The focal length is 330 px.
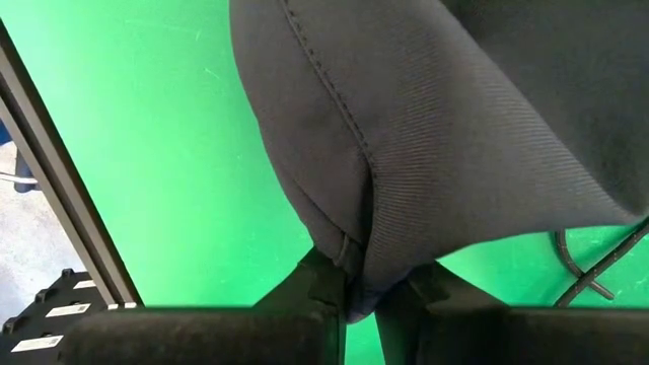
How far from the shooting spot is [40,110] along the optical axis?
0.171 m

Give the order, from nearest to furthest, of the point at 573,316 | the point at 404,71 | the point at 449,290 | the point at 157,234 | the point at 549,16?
the point at 573,316
the point at 449,290
the point at 404,71
the point at 549,16
the point at 157,234

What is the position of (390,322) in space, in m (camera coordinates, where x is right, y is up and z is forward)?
(0.016, -0.034, 0.081)

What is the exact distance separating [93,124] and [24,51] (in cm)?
4.2

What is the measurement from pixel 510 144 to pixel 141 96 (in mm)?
169

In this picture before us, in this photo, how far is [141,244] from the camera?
8.19 inches

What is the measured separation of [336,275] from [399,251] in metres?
0.018

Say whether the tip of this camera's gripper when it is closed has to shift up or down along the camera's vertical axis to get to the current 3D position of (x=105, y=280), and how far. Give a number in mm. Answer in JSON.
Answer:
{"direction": "down", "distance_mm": 47}

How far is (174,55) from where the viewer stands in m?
0.160

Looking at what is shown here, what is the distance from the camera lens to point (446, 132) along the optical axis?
8.1 cm

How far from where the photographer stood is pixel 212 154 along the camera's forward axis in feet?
0.599

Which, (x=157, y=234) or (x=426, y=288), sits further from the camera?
(x=157, y=234)

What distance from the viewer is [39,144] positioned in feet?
0.593

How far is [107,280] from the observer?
0.219 m

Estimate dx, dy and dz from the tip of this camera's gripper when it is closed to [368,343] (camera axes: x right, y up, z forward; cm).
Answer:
(2.3, -10.4, 14.0)

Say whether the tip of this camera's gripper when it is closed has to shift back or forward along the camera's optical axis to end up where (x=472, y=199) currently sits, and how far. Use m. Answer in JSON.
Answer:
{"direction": "back", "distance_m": 0.029}

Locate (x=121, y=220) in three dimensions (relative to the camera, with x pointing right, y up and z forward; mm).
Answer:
(-125, -23, 200)

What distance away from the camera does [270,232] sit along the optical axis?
0.206 m

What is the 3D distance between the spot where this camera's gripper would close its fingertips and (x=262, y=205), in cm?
10.0

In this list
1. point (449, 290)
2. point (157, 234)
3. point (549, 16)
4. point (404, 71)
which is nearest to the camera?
point (449, 290)

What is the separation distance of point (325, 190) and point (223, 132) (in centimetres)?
10.5

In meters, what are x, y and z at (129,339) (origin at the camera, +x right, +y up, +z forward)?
(-0.021, -0.017, 0.035)

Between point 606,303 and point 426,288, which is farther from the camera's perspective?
point 606,303

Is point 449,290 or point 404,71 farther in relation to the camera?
point 404,71

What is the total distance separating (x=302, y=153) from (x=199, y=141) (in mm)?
104

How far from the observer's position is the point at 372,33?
88 mm

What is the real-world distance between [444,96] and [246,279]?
185 millimetres
